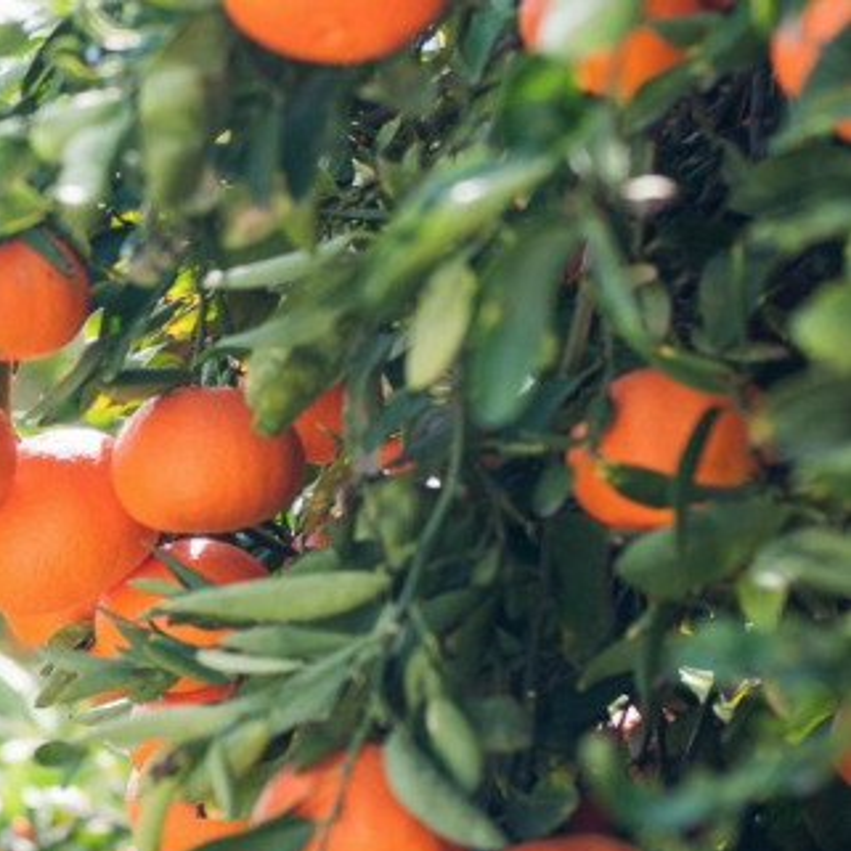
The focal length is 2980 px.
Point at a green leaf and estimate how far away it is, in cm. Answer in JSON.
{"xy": [279, 597], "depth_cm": 91.8}
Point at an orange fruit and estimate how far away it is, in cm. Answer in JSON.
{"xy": [361, 841], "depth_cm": 89.6}
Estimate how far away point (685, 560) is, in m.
0.846
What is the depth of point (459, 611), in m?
0.917
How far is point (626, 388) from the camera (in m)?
0.909
